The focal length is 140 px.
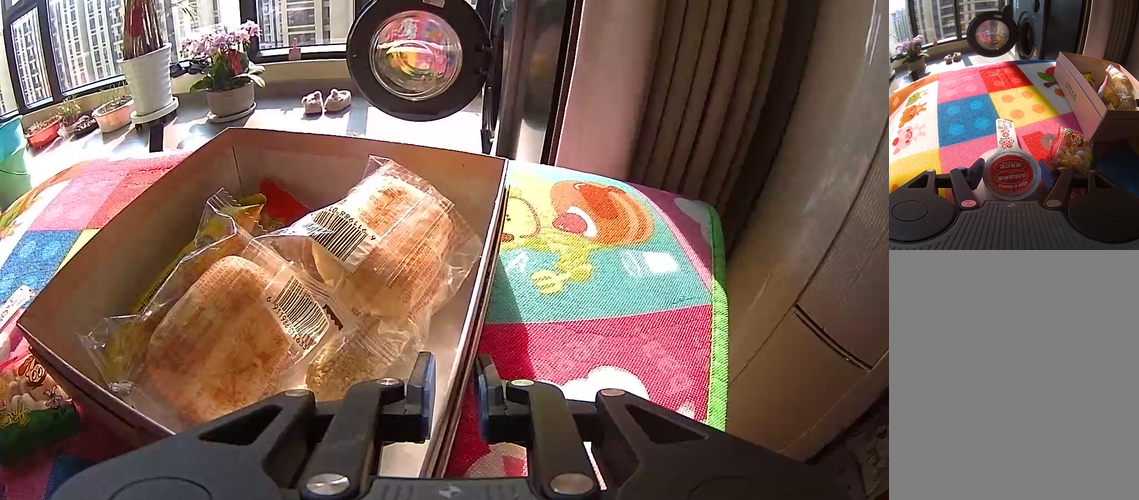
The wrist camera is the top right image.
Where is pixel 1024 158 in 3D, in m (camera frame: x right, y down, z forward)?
(0.010, 0.030, 0.126)

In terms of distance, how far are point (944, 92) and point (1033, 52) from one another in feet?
3.143

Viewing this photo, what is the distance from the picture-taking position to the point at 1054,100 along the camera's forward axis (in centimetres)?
26.1

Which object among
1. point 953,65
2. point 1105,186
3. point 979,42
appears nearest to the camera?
point 1105,186

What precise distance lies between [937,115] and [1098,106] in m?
0.246

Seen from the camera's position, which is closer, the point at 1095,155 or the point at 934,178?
the point at 934,178

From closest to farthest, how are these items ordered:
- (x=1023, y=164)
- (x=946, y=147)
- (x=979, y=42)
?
1. (x=1023, y=164)
2. (x=946, y=147)
3. (x=979, y=42)

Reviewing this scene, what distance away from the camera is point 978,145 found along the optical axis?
18.7cm

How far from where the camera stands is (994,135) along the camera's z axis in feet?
0.655

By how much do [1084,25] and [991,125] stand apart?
2.034ft

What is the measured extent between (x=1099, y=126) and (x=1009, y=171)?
0.428 feet

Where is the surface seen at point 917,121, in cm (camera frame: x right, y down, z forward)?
(-16.4, -0.7, 20.7)

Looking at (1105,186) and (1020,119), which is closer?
(1105,186)

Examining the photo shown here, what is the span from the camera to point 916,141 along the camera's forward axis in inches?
7.10

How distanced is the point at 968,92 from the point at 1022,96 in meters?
0.102

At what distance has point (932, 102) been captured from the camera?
23.9cm

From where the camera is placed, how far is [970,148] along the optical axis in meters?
0.182

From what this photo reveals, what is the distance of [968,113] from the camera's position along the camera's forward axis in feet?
0.737

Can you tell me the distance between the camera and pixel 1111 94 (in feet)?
0.709

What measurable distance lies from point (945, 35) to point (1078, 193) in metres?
2.411

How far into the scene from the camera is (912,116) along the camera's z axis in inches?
8.51

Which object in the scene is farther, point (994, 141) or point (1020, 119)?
point (1020, 119)

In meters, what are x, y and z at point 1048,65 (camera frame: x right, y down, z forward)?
(0.093, -0.158, 0.356)
